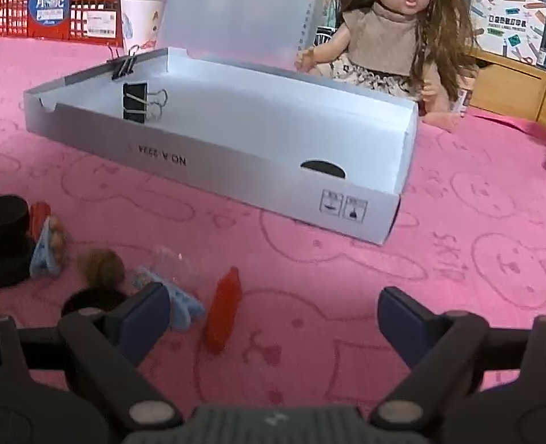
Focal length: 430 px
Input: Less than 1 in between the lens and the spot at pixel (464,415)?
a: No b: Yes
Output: a
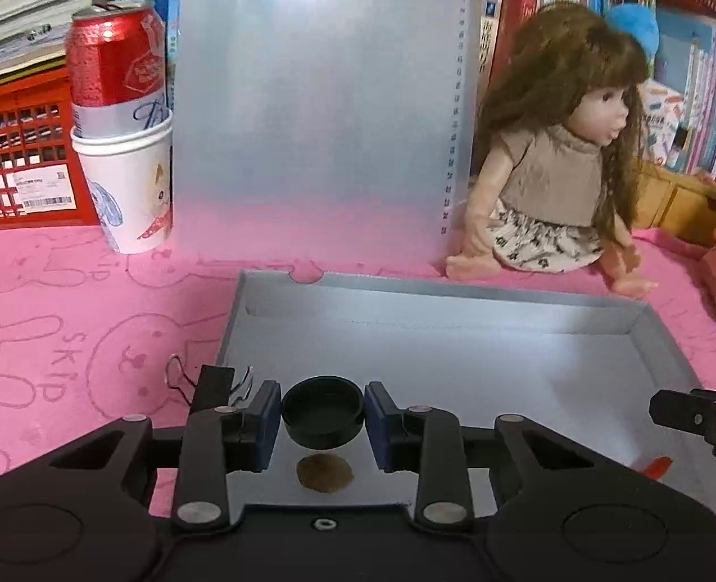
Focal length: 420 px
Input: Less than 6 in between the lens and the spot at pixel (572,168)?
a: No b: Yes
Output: a
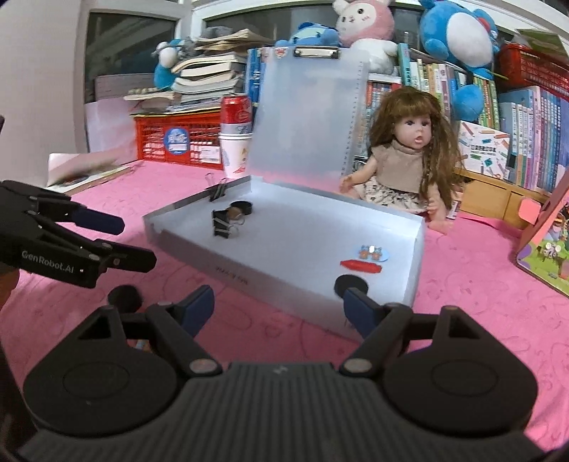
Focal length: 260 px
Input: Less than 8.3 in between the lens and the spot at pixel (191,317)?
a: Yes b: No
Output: a
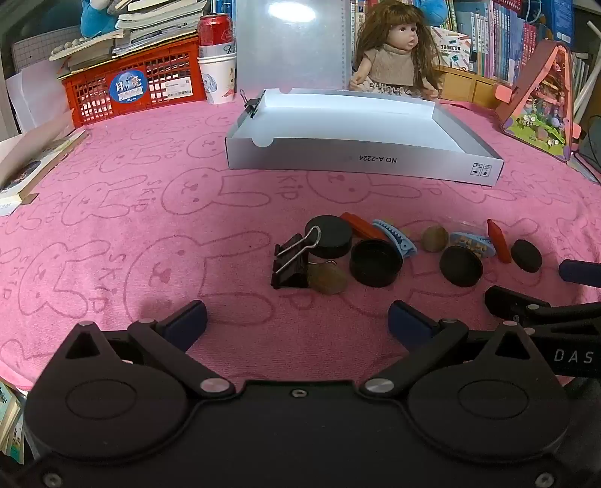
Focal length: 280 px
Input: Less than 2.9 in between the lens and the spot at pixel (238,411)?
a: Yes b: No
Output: a
